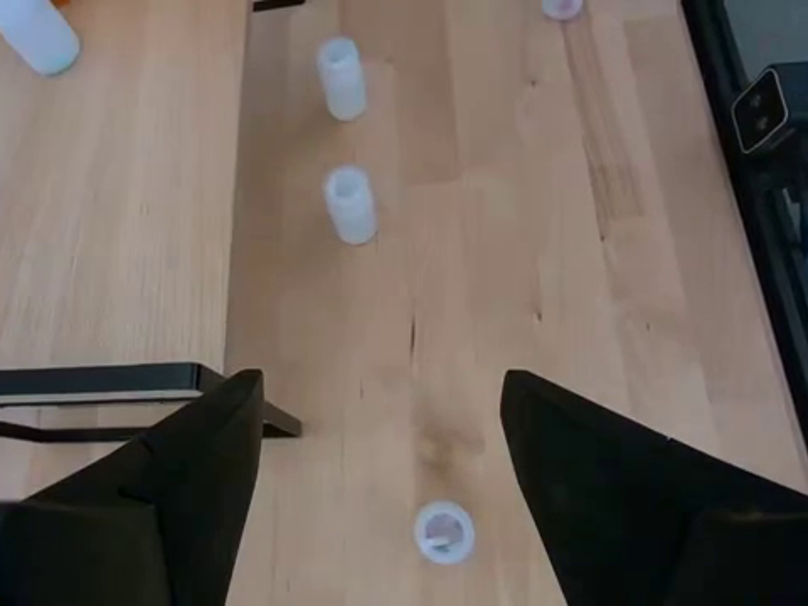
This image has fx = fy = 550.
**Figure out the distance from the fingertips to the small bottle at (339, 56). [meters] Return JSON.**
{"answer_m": 0.360}

